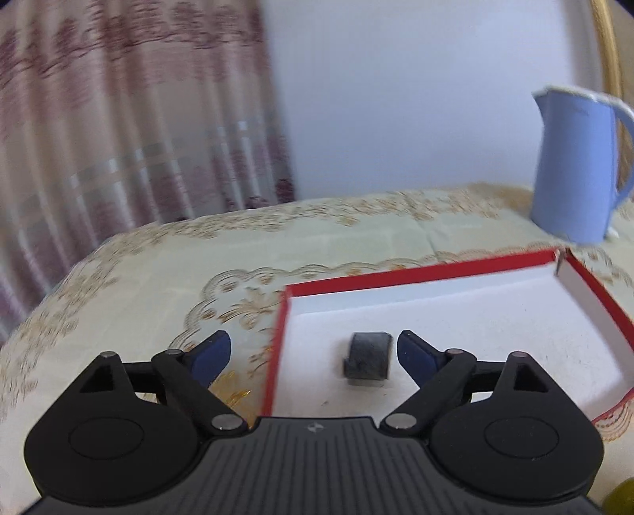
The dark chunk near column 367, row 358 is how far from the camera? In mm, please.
210 mm
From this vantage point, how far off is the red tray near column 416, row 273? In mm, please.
274 mm
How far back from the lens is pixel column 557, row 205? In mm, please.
328 mm
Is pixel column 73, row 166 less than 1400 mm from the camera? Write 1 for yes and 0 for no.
1
